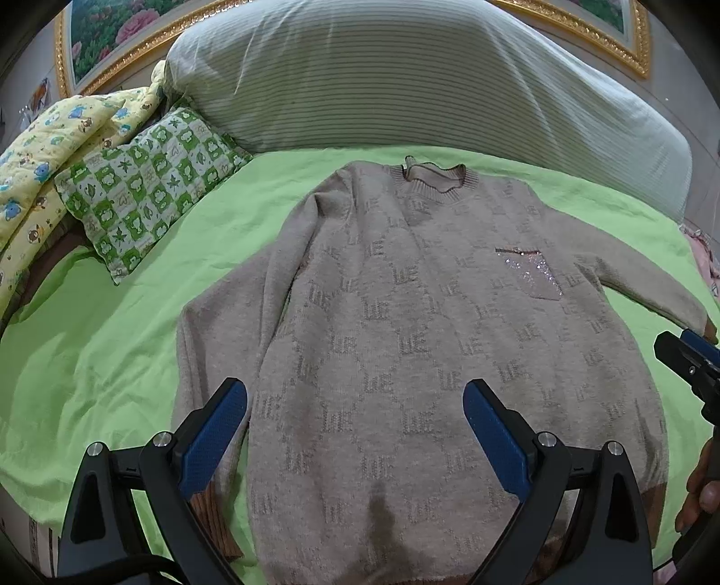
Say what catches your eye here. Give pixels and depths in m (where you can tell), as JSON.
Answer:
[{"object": "beige knit sweater", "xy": [406, 324], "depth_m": 0.255}, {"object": "yellow printed quilt", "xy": [54, 148]}, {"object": "large striped pillow", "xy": [427, 76], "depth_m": 0.334}, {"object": "sequined chest pocket", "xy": [531, 275], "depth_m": 0.297}, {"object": "green sheet", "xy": [112, 352]}, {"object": "green checked cushion", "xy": [144, 189], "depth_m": 0.326}]

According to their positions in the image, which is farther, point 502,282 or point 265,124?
point 265,124

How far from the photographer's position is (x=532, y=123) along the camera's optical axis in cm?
36.4

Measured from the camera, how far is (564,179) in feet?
1.37

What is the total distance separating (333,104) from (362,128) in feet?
0.22

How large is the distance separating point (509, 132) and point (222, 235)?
20.26 inches

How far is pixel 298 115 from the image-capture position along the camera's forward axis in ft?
1.33

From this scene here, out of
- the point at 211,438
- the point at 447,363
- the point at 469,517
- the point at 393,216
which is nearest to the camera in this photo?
the point at 211,438

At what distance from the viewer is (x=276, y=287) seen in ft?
0.89

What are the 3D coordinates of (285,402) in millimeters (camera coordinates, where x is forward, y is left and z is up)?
(200, 55, -75)

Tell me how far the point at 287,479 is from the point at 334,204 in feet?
1.05

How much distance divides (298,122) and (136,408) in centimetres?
49.4

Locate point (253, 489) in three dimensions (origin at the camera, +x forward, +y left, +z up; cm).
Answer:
(15.5, 7.3, -13.1)

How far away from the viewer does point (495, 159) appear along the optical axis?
0.41 metres

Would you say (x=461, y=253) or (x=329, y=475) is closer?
(x=329, y=475)

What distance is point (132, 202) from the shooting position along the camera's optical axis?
0.31 metres

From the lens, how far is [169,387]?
0.21 m

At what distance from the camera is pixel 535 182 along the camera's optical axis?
403 millimetres
